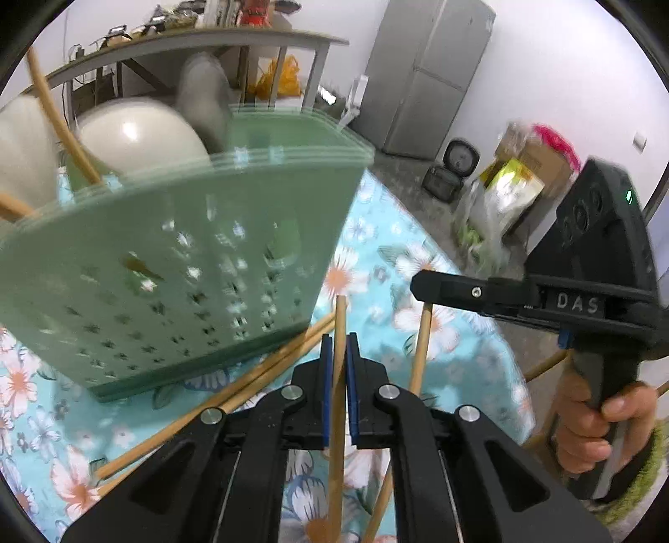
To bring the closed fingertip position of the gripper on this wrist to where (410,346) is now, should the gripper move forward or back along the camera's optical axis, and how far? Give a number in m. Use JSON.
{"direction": "forward", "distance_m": 0.070}

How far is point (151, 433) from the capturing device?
0.358 ft

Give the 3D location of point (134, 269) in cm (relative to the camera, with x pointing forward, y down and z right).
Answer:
(7.0, -0.4, -7.0)

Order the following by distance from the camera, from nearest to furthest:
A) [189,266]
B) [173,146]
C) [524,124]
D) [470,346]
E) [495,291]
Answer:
1. [173,146]
2. [189,266]
3. [495,291]
4. [470,346]
5. [524,124]

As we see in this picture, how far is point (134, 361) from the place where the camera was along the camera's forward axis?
0.11 m

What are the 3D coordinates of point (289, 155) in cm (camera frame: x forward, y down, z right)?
(7.1, -3.9, -1.4)

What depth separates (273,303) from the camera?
13.7 centimetres

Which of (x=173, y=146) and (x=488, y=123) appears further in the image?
(x=488, y=123)

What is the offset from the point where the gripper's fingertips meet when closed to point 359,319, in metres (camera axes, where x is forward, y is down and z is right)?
(0.074, -0.004, 0.020)

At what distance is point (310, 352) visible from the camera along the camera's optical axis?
179mm

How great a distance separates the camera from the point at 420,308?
22.8 centimetres

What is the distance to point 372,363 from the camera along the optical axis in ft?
0.32

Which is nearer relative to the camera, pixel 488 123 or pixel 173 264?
pixel 173 264

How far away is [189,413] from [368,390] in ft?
0.39

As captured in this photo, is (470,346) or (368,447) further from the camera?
(470,346)

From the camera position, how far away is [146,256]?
0.07m

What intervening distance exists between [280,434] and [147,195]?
0.251 ft

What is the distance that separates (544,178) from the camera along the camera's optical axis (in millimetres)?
1061

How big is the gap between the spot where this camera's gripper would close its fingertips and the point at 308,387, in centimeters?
4.6

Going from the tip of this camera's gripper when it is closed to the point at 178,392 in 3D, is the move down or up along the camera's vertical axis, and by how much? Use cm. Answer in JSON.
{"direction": "down", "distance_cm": 3.7}

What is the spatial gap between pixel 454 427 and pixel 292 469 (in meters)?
0.11

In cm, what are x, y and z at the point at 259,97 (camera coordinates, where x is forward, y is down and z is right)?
(122.8, -112.8, -45.7)

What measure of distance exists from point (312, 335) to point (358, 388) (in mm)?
104

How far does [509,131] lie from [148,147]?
1.83 metres

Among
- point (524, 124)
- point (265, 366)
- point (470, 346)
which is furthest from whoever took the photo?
point (524, 124)

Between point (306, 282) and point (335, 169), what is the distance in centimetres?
7.0

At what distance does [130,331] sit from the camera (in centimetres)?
9.0
